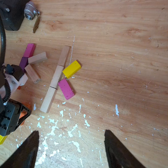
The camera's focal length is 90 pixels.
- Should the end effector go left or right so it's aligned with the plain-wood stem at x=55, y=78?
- Left.
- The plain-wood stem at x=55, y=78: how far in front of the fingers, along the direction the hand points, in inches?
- 8.9 in.
